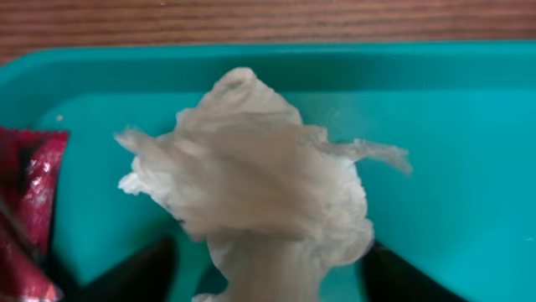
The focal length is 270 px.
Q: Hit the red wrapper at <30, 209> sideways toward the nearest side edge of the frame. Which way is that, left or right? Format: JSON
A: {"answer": "left"}
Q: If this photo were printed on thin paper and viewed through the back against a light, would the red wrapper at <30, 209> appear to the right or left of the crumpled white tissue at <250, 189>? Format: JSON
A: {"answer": "right"}
